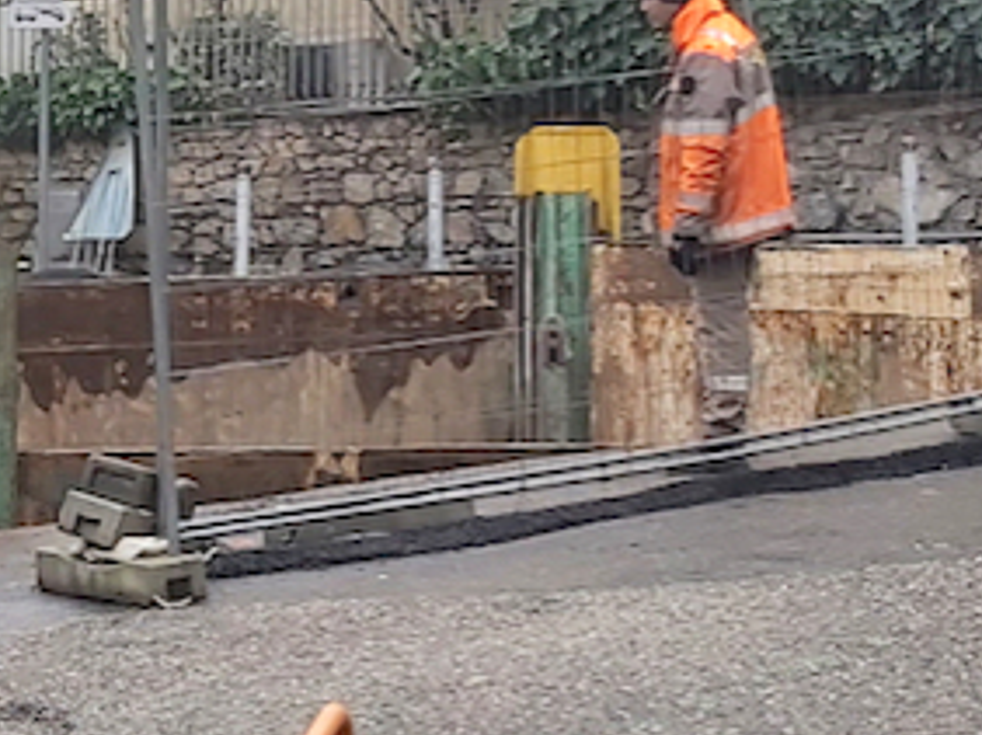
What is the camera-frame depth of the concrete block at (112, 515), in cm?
946.9
